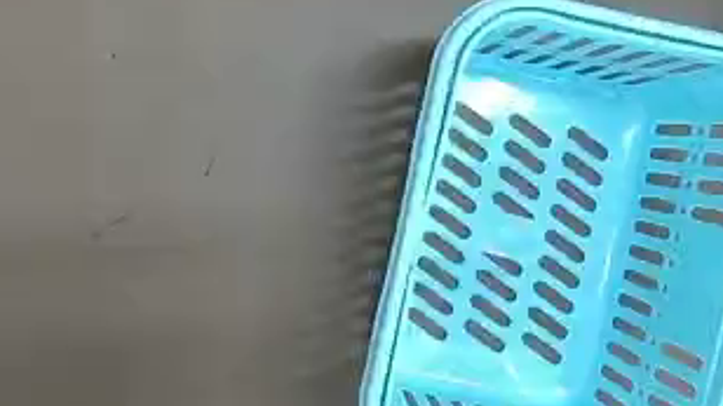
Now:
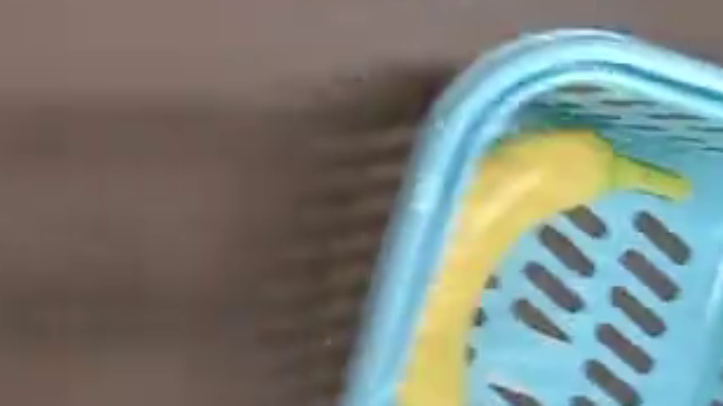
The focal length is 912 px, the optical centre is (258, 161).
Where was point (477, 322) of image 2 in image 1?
[470, 210]
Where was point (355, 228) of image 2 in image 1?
[383, 151]
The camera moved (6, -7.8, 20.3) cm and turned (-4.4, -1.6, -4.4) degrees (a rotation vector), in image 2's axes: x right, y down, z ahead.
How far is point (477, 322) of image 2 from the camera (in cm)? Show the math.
Same point in image 1: (470, 210)
Lens distortion: small
Without the rotation = (470, 210) rotated by (4.4, 1.6, 4.4) degrees = (495, 157)
Parallax in y = 157 − 322 = -165 px
Pixels from centre = 157 − 161 = -4 px
Depth = (focal length × move down − pixels from centre × move ahead) ÷ parallax = (912 × (-7.8) − (-4) × 20.3) ÷ (-165) = (-7113.6 − (-81.2)) ÷ (-165) = -7032.4 ÷ (-165) = 42.6 cm
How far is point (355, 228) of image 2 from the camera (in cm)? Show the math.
Same point in image 1: (383, 151)
Lens distortion: small
Without the rotation = (383, 151) rotated by (4.4, 1.6, 4.4) degrees = (413, 91)
Parallax in y = 91 − 228 = -137 px
Pixels from centre = 91 − 161 = -70 px
Depth = (focal length × move down − pixels from centre × move ahead) ÷ parallax = (912 × (-7.8) − (-70) × 20.3) ÷ (-137) = (-7113.6 − (-1421)) ÷ (-137) = -5692.6 ÷ (-137) = 41.6 cm
